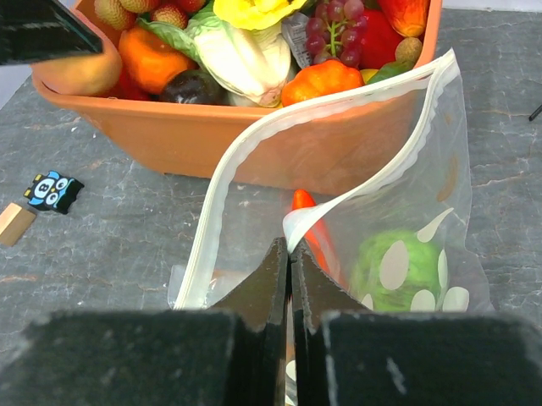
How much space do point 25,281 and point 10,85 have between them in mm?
412

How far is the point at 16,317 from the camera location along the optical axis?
0.446m

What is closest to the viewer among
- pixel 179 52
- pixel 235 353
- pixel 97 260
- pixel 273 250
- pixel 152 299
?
pixel 235 353

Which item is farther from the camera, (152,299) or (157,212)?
(157,212)

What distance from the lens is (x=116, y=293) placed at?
426 millimetres

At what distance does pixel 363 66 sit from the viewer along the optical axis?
0.359m

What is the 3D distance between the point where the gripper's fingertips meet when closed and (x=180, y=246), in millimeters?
308

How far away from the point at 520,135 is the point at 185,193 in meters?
0.398

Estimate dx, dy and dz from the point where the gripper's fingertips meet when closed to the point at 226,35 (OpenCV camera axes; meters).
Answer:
(-0.048, -0.171, 0.188)

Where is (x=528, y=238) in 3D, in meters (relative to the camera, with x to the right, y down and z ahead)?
(0.250, 0.034, 0.336)

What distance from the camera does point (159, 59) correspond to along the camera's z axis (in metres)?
0.382

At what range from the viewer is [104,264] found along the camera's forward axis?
17.70 inches

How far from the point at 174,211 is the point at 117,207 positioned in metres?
0.085

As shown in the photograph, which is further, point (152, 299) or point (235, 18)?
point (152, 299)

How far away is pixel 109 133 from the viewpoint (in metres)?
0.378

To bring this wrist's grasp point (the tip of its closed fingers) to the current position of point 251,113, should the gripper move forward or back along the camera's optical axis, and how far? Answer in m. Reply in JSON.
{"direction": "forward", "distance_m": 0.126}

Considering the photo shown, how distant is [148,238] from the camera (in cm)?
45.1

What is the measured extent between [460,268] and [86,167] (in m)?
0.498

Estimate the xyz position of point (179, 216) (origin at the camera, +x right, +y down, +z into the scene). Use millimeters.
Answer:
(-111, 16, 454)

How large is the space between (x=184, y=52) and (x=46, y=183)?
11.31 inches

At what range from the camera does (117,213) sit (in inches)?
18.95

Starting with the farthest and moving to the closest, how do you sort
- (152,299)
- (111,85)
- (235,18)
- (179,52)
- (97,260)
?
(97,260)
(152,299)
(179,52)
(111,85)
(235,18)

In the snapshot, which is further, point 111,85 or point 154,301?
point 154,301

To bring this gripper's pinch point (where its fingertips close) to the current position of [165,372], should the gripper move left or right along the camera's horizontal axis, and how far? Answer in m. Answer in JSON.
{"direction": "left", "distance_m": 0.017}

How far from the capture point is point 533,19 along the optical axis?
1.504 ft

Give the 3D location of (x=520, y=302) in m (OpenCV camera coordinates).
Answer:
(0.225, 0.090, 0.313)

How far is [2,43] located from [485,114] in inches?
18.07
